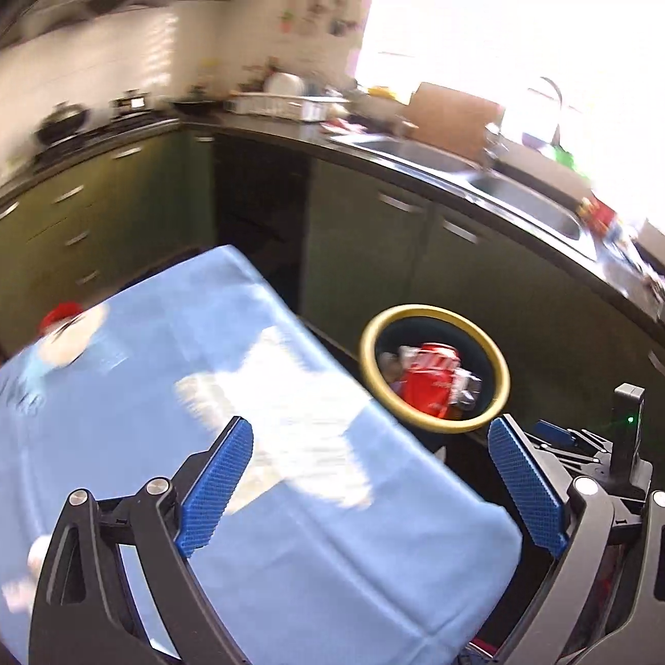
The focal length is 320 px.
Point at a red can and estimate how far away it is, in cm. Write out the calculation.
Pixel: (427, 379)
Opposite edges: (406, 371), (452, 384)
Size in pixels = √((452 − 406)² + (384 − 371)²) = 48 px
Physical size ≈ 6.9 cm
Depth = focal length × physical size ÷ size in pixels = 320 × 6.9 ÷ 48 = 46.0 cm
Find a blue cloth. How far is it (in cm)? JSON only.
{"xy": [396, 576], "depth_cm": 21.0}
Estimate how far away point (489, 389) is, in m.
0.472
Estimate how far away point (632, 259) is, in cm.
68.5
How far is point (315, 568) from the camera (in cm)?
20.6
